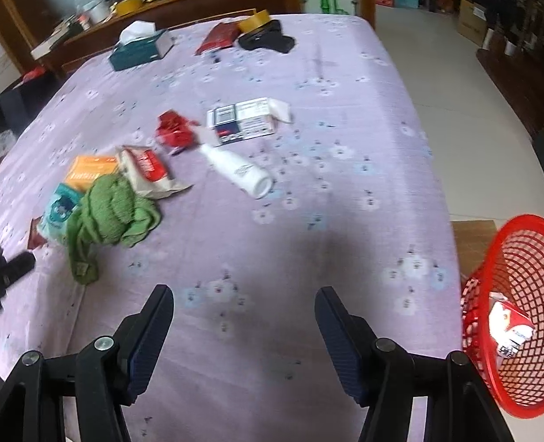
**Question:** Q: distance between the surface at <424, 402> and the surface at <116, 353>?
**Answer:** I'd say 8.5 inches.

**Question:** I want to know how far the surface at <381, 69> is from the camera.
**Answer:** About 14.8 inches from the camera.

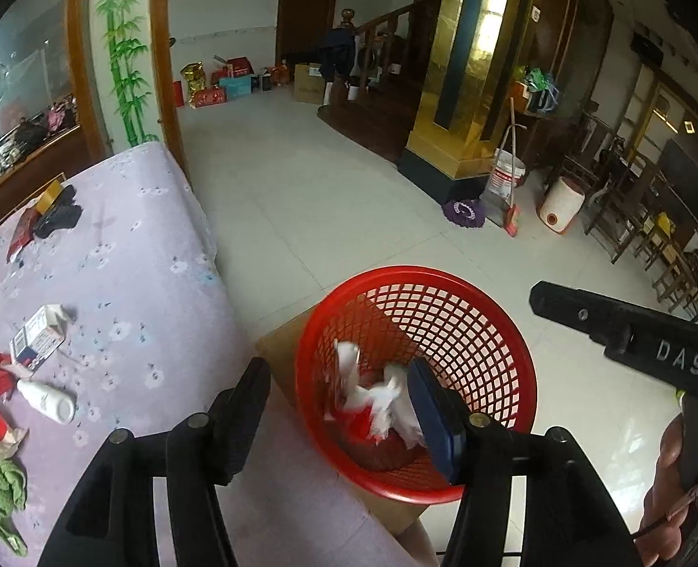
**Question:** Q: distance between the golden pillar located at <463, 93> and the surface at <479, 350>?
**Answer:** I'd say 62.9 inches.

**Question:** I want to know how far the golden pillar located at <463, 93> is from the camera.
**Answer:** About 50.1 inches from the camera.

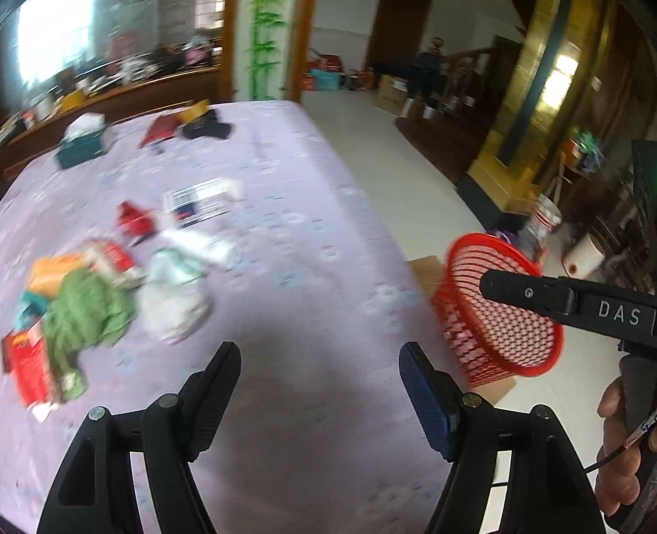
**Question:** Q: distance between the wooden staircase located at <466, 93> and the table located at <278, 212>?
**Answer:** I'd say 126.9 inches.

**Question:** I want to know how far the table located at <278, 212> is from the camera.
**Answer:** About 13.3 inches from the camera.

